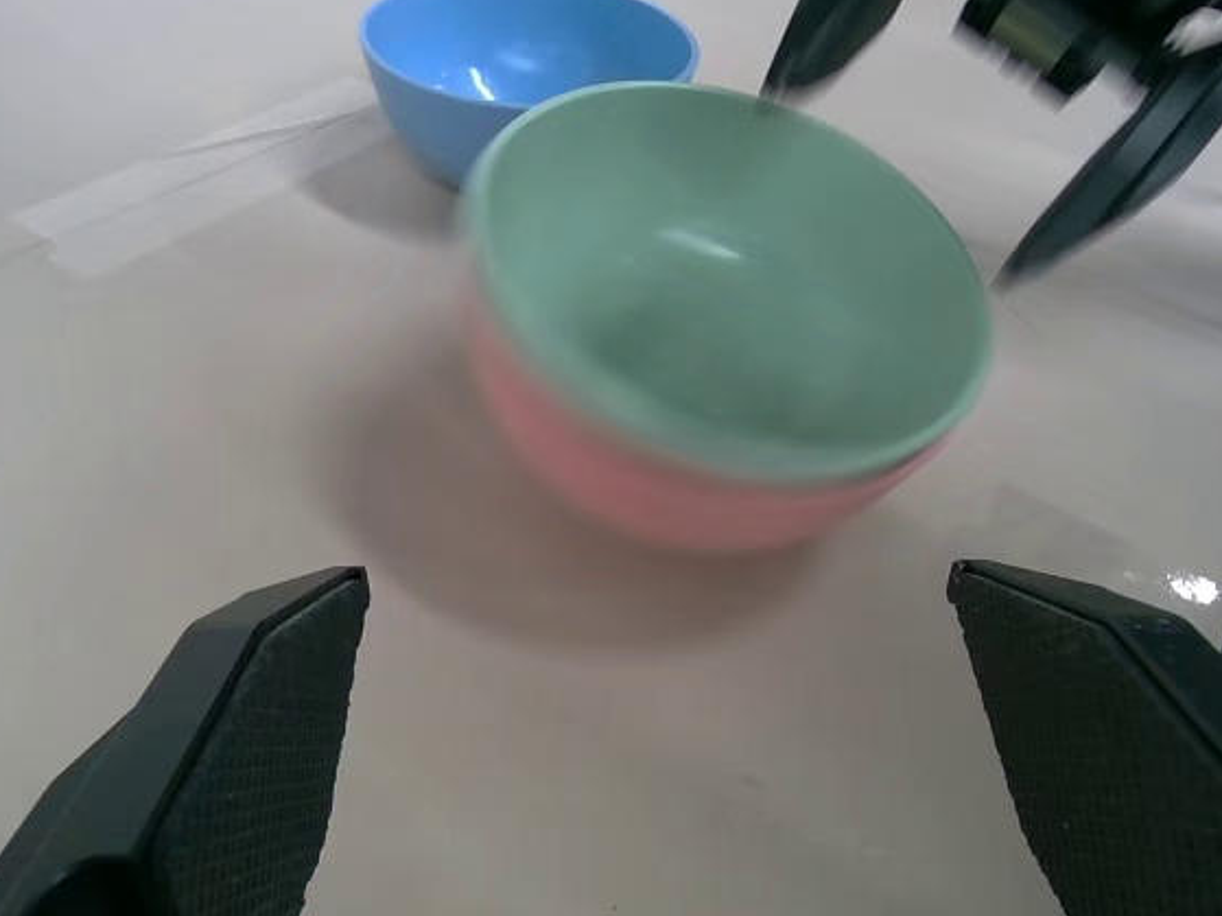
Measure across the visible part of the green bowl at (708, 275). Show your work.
Actual size ≈ 13.8 cm
Opposite edges: (469, 191), (984, 373)
Size in pixels = √((984 - 469)² + (373 - 191)²) = 546 px
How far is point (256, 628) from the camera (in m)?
0.076
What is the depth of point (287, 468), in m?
0.246
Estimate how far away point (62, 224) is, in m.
0.320
